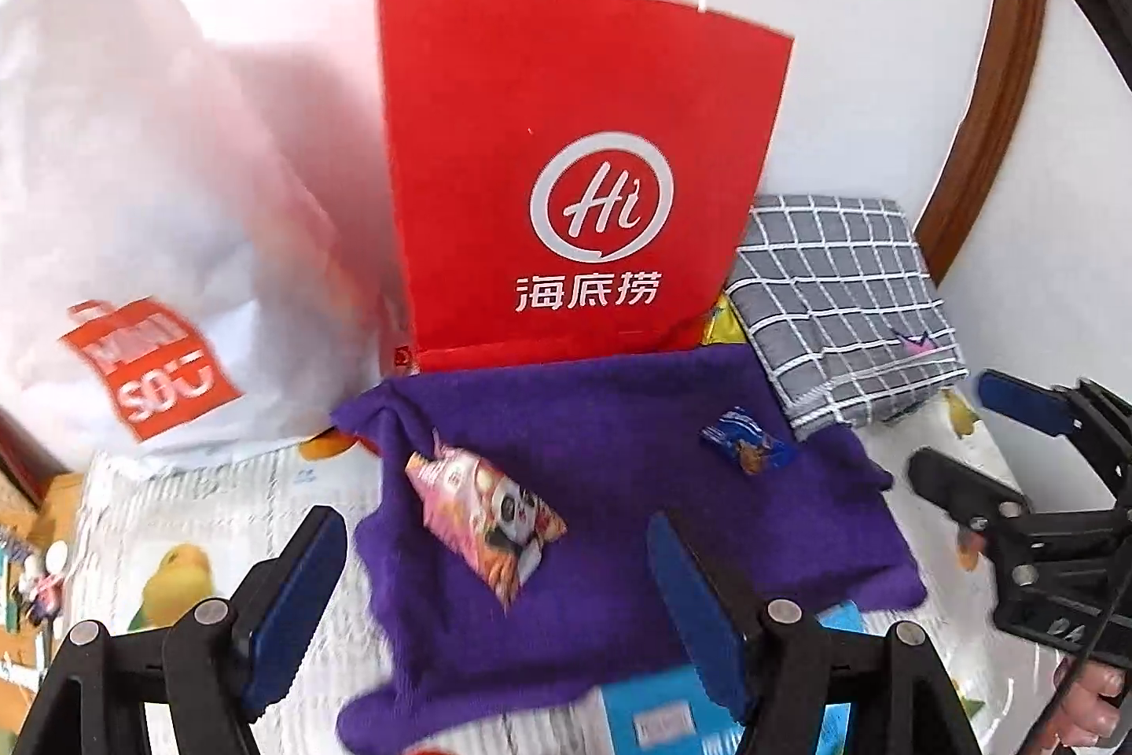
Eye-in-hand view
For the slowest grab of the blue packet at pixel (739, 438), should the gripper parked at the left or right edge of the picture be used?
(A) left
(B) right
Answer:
(A) left
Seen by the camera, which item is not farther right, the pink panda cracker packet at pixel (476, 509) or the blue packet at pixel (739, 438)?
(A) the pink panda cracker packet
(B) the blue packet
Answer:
(A) the pink panda cracker packet
